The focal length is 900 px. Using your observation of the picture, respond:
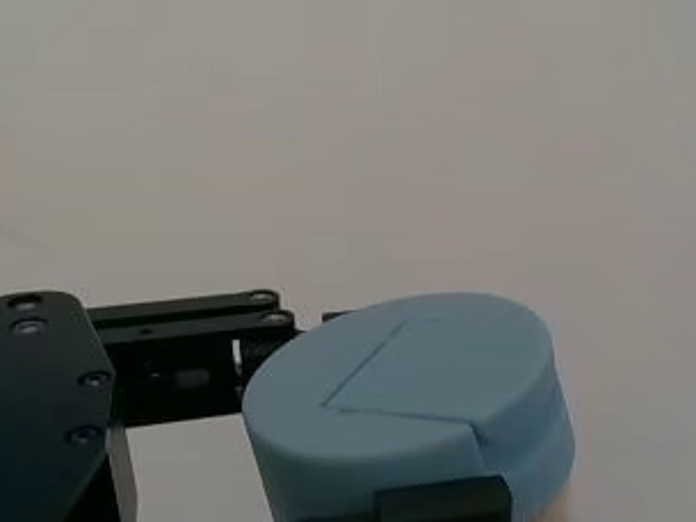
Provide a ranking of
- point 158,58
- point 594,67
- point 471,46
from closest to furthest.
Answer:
1. point 594,67
2. point 471,46
3. point 158,58

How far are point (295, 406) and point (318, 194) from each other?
372mm

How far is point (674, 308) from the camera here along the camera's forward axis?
0.387 meters

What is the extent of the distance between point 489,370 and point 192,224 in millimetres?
435

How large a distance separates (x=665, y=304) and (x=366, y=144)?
0.604ft

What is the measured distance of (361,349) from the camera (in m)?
0.138

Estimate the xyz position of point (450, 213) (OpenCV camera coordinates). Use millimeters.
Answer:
(53, -24, 456)

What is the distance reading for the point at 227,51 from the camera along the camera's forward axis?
0.548 metres

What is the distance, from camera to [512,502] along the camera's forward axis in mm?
120

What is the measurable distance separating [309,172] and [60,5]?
238mm

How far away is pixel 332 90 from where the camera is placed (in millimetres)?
507

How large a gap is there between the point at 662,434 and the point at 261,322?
266mm

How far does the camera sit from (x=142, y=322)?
174mm

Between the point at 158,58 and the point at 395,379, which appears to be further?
the point at 158,58

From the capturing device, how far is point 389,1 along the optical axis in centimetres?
49.4

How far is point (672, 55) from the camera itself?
0.405 meters

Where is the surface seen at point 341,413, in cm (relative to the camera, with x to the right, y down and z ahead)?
(-0.1, 2.3, 13.3)

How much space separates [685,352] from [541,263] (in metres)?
0.081

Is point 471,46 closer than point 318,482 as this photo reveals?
No

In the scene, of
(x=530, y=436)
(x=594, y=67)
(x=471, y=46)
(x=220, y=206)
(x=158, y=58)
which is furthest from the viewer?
(x=158, y=58)

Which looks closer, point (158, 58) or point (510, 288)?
point (510, 288)

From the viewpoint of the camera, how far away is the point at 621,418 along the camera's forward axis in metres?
0.390

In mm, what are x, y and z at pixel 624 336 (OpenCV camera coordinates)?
(126, 34, 397)
